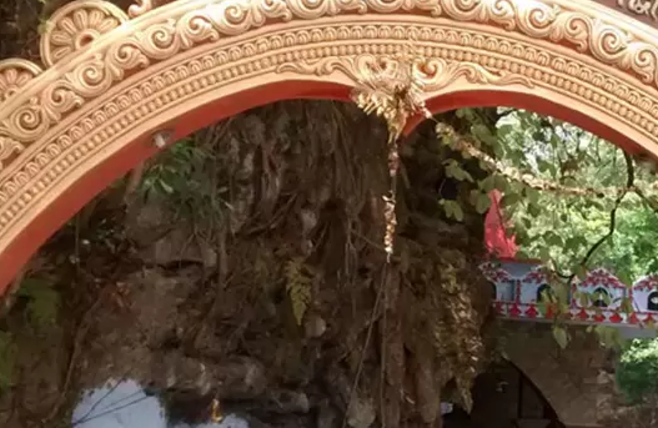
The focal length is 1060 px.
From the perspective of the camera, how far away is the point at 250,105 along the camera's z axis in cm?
333

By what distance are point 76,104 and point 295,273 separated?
13.3 feet

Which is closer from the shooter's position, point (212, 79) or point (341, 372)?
point (212, 79)

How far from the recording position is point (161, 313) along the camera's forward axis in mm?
6633

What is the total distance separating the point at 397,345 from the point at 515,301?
4.96 meters

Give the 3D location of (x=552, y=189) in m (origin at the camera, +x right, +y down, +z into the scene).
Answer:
(0.71, -0.08, 3.33)

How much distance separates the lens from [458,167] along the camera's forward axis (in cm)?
584

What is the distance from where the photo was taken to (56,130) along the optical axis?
3188 mm

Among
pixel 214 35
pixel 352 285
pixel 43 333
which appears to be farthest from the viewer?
pixel 352 285

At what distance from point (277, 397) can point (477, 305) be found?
243cm

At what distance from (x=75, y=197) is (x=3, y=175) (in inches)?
8.4

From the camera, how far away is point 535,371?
1564 centimetres

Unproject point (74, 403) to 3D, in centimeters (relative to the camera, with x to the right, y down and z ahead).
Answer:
(-150, 112, 637)

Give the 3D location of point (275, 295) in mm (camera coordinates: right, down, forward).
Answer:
(-387, 592, 7768)

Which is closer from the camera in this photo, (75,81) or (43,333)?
(75,81)

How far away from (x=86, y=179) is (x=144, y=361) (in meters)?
3.72

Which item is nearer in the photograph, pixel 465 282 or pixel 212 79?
pixel 212 79

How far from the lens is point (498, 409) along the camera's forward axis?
21.1 metres

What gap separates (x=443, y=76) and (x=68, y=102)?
1107 mm

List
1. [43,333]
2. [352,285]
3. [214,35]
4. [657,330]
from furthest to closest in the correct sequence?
1. [657,330]
2. [352,285]
3. [43,333]
4. [214,35]

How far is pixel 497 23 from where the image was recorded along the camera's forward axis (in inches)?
123

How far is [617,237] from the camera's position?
1566 centimetres

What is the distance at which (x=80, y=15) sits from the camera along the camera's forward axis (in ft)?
10.7
